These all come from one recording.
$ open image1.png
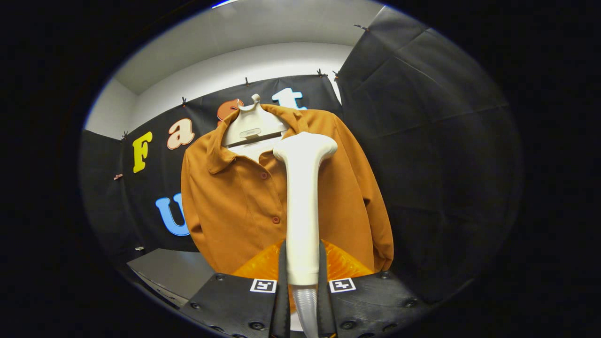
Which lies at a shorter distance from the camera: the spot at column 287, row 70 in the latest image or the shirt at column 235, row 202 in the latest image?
shirt at column 235, row 202 in the latest image

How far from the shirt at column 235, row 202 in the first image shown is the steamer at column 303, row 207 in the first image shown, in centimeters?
20

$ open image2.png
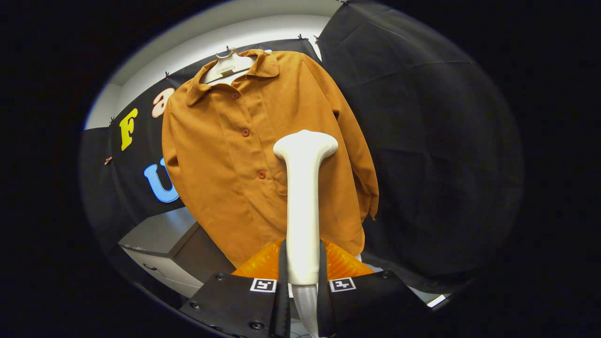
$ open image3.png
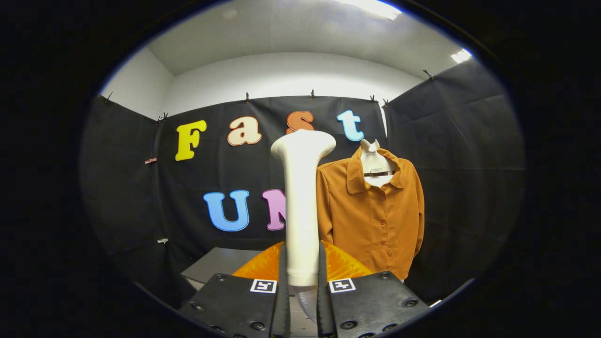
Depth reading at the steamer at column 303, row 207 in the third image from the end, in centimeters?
13

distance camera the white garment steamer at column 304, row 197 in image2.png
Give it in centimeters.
14

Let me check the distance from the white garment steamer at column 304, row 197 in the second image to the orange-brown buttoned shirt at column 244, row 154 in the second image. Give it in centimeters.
19

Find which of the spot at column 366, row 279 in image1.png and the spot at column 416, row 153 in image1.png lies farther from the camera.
spot at column 416, row 153 in image1.png

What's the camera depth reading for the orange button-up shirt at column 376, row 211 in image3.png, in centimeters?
45

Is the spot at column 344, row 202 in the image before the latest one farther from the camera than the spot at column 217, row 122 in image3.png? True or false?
False

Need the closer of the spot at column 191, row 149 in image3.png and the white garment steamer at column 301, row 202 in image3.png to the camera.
white garment steamer at column 301, row 202 in image3.png

